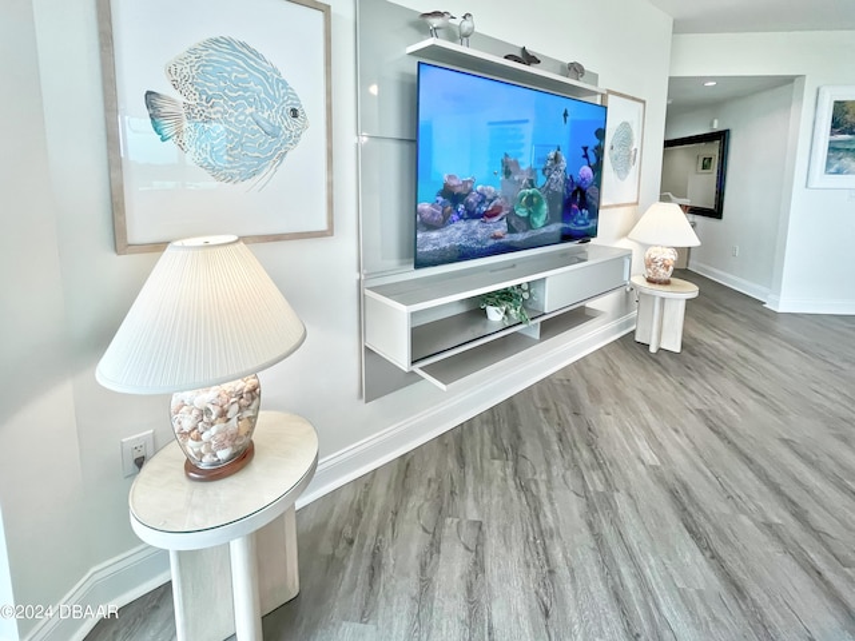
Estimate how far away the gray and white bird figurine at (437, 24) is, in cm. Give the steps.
Edge pixels: (420, 17), (455, 18)
Actual span ≈ 13.9 cm
Apparent span = √((455 - 420)² + (18 - 17)²) = 35 px
Focal length ≈ 510 px
Distance from the camera = focal length · actual span / apparent span = 510 · 13.9 / 35 = 202.5 cm
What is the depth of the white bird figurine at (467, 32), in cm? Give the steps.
Edge pixels: (466, 13), (466, 46)
Actual span ≈ 13.9 cm
Apparent span = 46 - 13 = 33 px
Distance from the camera = focal length · actual span / apparent span = 510 · 13.9 / 33 = 214.8 cm
